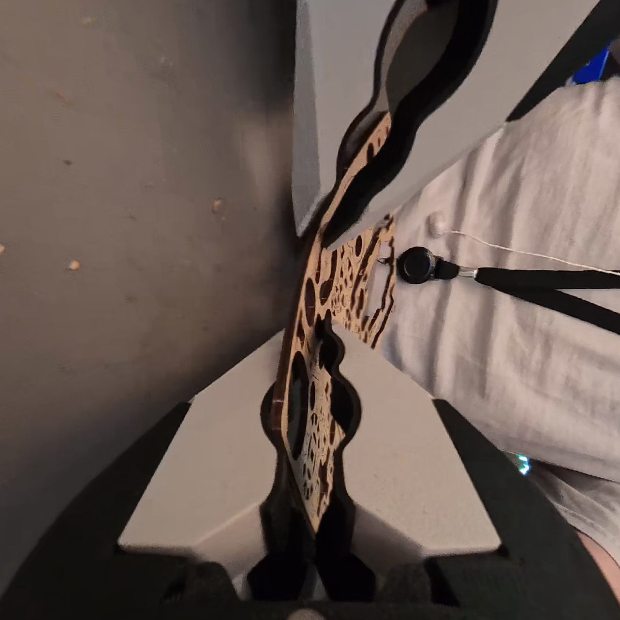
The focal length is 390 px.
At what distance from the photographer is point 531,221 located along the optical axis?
324 millimetres

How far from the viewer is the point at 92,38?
0.282 ft

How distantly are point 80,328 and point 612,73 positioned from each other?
480 millimetres

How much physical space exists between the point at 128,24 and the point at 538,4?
0.091 meters

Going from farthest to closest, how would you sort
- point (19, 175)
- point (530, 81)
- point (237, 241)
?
point (237, 241), point (530, 81), point (19, 175)

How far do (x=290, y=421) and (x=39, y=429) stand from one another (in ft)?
0.193

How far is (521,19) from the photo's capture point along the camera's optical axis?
0.329ft

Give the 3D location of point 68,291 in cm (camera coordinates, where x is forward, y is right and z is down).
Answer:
(8.8, -5.3, -0.3)

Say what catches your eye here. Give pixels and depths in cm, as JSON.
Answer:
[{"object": "thin tan laser-cut wooden sheet", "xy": [308, 425], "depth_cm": 12.1}]

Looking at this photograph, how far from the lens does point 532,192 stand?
323mm

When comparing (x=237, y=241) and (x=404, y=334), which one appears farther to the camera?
(x=404, y=334)

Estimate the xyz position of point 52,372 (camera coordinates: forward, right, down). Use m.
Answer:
(0.088, -0.058, 0.015)

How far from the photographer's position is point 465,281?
0.344 metres

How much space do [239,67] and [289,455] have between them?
10.8 centimetres

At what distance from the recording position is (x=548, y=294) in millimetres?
322

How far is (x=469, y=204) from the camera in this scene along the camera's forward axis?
0.337m

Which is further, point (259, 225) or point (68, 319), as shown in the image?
point (259, 225)

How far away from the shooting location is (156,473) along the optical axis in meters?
0.074
